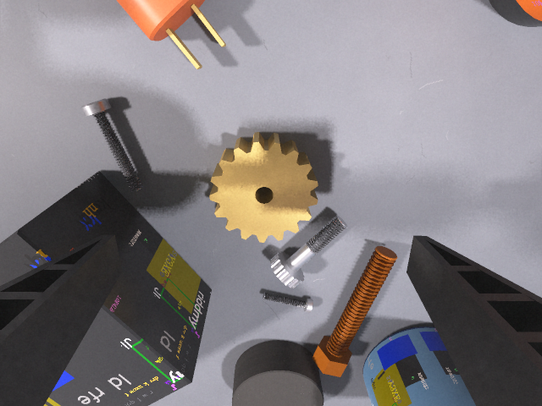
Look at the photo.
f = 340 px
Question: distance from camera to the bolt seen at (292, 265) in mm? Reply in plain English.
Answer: Depth: 172 millimetres.

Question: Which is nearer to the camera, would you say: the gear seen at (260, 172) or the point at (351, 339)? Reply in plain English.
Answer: Should be the gear seen at (260, 172).

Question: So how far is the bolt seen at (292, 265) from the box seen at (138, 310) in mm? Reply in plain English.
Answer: About 74 millimetres.

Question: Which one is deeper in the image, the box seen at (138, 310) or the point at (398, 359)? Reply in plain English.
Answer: the point at (398, 359)

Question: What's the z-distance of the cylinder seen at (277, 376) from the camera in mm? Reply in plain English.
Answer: 190 millimetres, roughly.

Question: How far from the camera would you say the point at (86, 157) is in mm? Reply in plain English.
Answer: 161 millimetres, roughly.

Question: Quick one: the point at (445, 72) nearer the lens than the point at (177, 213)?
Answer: Yes

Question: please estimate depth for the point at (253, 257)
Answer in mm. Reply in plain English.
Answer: The camera is 185 millimetres from the point at (253, 257).

